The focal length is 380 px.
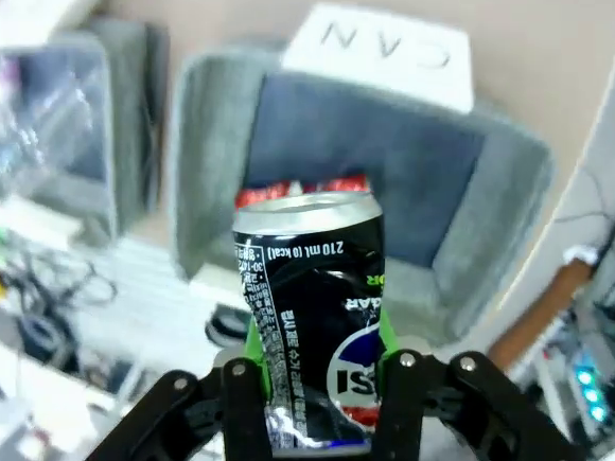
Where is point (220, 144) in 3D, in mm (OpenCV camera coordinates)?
(-80, -79, 343)

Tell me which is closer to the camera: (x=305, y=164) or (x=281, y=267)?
(x=281, y=267)

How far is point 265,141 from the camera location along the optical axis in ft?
1.184

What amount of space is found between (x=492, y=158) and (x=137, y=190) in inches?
13.47

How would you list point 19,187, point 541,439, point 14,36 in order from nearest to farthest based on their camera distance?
point 541,439
point 14,36
point 19,187

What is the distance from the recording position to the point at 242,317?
60.1 cm

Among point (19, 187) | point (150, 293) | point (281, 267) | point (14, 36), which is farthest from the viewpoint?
point (150, 293)

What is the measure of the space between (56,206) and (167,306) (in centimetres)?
35.6

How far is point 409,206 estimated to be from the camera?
0.371 m

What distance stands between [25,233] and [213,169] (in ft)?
0.813

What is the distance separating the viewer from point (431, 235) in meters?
0.383

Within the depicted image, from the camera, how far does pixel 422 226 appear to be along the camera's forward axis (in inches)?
14.95

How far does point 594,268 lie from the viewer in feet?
4.173

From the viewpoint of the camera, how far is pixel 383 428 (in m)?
0.081

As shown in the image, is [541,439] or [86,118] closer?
[541,439]

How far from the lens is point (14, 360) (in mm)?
746

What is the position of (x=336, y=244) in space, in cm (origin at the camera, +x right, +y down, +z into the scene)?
(0.8, 0.4, 10.6)

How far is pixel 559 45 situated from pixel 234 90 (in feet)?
1.000

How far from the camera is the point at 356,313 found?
110 mm

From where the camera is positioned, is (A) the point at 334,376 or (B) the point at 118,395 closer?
(A) the point at 334,376

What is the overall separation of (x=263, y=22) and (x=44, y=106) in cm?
28.2

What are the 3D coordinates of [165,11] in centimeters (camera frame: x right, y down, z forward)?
(-13.6, -21.2, 31.4)

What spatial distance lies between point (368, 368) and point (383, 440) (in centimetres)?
3.6
